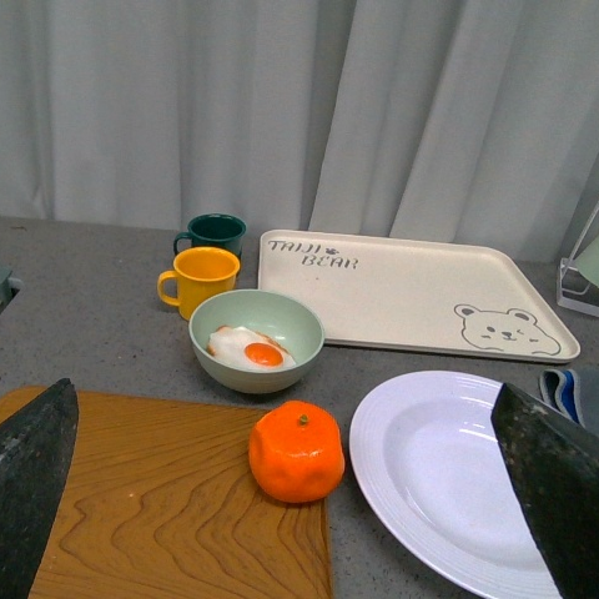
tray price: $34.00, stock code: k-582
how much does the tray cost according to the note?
$34.00

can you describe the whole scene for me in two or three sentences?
a grey speckled surface is set with kitchen things, including a wooden board, a white plate, an orange fruit, a green bowl with a fried egg in it, and a yellow and a dark green mug. a cream tray with a bear drawing sits towards the back, in front of a pale grey curtain. two dark gripper fingers show at the left and right edges.

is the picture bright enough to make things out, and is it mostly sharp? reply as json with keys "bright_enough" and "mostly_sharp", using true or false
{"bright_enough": true, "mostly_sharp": true}

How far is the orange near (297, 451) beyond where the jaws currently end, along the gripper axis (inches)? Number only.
7.0

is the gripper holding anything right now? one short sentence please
no, the gripper's fingers are open and nothing is held between them.

